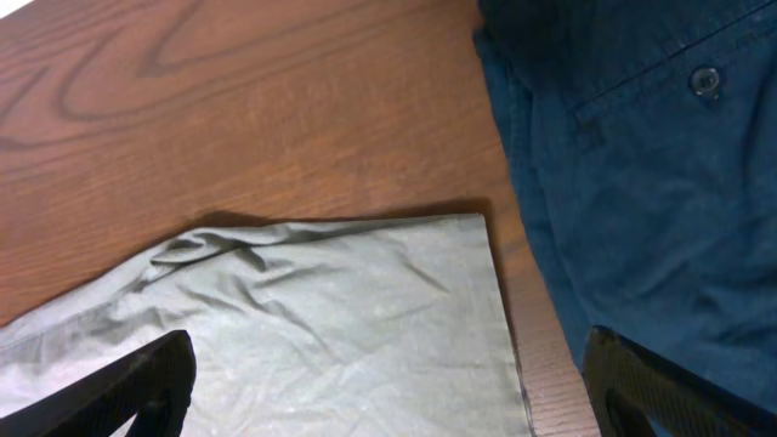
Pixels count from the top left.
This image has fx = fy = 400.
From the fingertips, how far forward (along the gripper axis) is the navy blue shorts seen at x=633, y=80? 6.7 inches more.
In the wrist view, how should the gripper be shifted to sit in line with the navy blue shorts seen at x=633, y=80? Approximately 5.7 inches right and 1.9 inches up.
